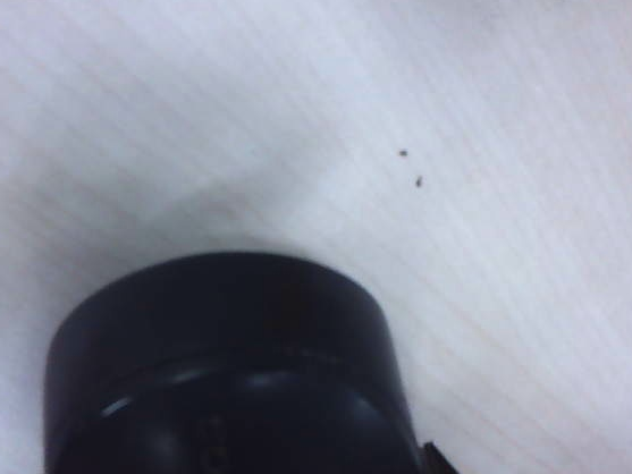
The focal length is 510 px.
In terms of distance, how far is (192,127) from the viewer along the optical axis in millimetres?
92

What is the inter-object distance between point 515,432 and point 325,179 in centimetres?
7.4

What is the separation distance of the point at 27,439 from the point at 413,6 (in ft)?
0.367

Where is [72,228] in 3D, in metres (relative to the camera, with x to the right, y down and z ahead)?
(-0.044, -0.002, 0.094)

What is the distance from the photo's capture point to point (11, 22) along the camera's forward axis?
8.3 cm

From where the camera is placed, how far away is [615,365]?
0.386 ft

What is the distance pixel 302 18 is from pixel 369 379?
6.2 cm

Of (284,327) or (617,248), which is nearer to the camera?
(284,327)

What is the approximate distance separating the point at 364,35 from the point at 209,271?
4.9 cm

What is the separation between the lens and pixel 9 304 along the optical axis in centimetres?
9.6

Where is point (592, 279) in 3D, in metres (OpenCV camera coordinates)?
(0.058, 0.009, 0.111)

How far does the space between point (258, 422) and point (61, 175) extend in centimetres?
5.5

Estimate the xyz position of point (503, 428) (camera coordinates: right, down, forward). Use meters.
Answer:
(0.043, 0.044, 0.118)

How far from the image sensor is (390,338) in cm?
10.1

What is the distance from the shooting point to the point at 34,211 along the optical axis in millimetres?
92

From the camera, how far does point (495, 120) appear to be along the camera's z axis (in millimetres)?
98

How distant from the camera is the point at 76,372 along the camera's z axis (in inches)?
3.12

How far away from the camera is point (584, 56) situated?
0.319 feet

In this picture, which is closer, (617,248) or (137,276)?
(137,276)

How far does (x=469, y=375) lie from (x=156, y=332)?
70 millimetres
